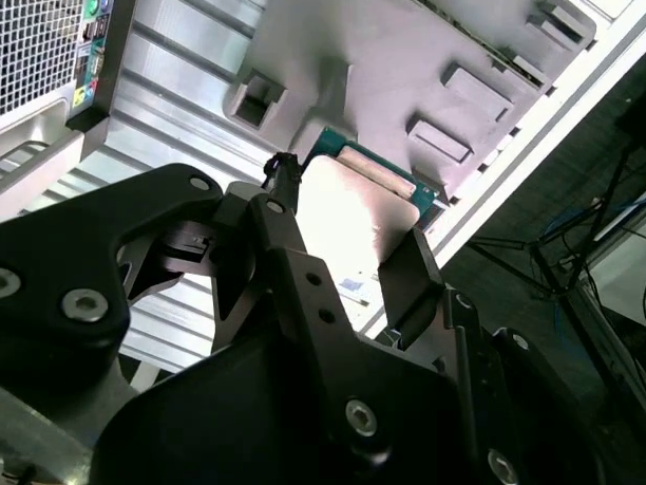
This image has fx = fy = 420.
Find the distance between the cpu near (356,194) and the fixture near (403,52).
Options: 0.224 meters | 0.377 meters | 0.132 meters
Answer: 0.224 meters
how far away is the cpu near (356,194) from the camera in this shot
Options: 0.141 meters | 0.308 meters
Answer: 0.141 meters
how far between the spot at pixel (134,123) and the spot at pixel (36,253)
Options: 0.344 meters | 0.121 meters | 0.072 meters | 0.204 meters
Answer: 0.344 meters
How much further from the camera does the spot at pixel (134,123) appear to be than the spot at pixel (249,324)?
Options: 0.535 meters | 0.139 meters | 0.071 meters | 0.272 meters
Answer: 0.272 meters
